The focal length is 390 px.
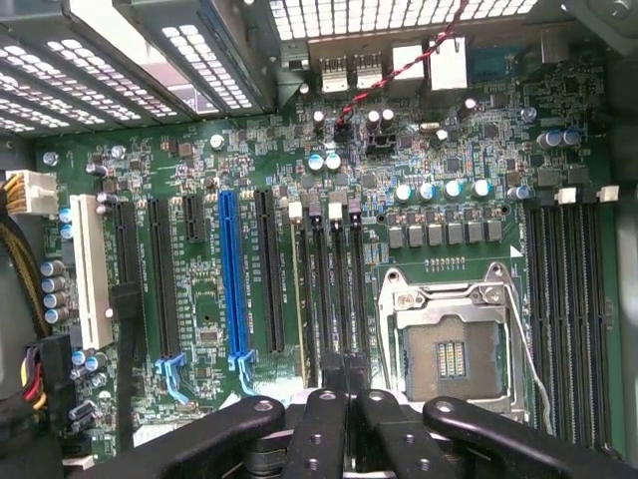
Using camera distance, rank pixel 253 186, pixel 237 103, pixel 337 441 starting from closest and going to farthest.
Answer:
pixel 337 441
pixel 237 103
pixel 253 186

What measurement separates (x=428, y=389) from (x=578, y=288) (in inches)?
3.83

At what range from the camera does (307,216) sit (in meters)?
0.22

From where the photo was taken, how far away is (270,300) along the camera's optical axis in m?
0.22

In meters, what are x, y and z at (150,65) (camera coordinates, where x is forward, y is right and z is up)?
(0.154, -0.067, 0.071)

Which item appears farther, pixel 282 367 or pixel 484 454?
pixel 282 367

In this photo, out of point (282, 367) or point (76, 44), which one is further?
point (282, 367)

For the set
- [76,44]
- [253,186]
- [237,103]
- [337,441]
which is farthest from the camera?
[253,186]

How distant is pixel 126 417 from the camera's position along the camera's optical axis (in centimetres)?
22.8

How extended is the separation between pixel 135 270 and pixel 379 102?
6.60 inches

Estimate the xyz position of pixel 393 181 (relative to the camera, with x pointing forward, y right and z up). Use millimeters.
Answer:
(216, 41, 35)

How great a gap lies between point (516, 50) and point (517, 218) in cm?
8.7

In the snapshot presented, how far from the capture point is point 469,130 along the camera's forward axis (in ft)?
0.70

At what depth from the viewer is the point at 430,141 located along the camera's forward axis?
8.40 inches

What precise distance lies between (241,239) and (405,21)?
136mm

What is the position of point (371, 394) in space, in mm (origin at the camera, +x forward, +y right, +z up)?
(112, 15, -43)

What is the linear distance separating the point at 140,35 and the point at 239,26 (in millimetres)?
36

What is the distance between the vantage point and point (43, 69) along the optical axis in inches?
5.80

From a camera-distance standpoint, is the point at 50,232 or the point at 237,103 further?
the point at 50,232

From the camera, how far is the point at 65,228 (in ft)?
0.73

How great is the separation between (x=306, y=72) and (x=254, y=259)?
0.347ft

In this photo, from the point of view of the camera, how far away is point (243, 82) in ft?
0.58

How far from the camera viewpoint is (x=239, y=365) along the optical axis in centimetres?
21.0
